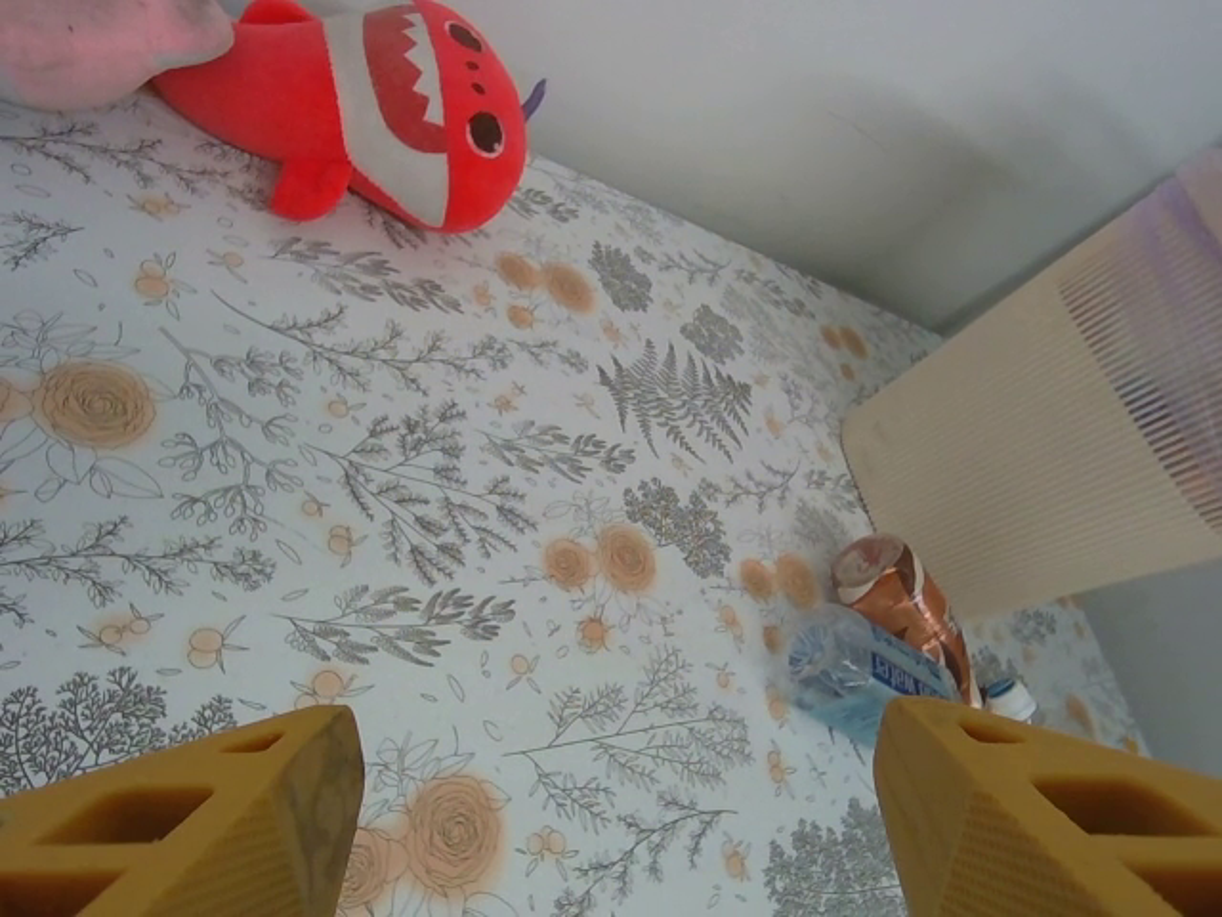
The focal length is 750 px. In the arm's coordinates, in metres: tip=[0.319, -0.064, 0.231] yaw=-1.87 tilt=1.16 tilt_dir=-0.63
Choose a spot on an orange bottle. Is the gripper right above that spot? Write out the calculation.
Orange bottle: at (898, 589)
Where the gripper would land: (218, 886)
Offset right in the image ~ 0.351 m
Offset up in the image ~ 0.177 m
Image right, in the arm's axes = (cos(yaw), sin(yaw)) = (cos(-1.87), sin(-1.87)) = (-0.295, -0.956)
Image up, in the arm's axes = (-sin(yaw), cos(yaw)) = (0.956, -0.295)
Move = offset right * image right + offset up * image up = 0.351 * (-0.295, -0.956) + 0.177 * (0.956, -0.295) = (0.066, -0.388) m
Target = tip + move = (0.319, -0.064) + (0.066, -0.388) = (0.385, -0.452) m
Distance to move = sqrt(0.066**2 + (-0.388)**2) = 0.394 m
Lined up (within 0.02 m)? 0.394 >= 0.02, so no
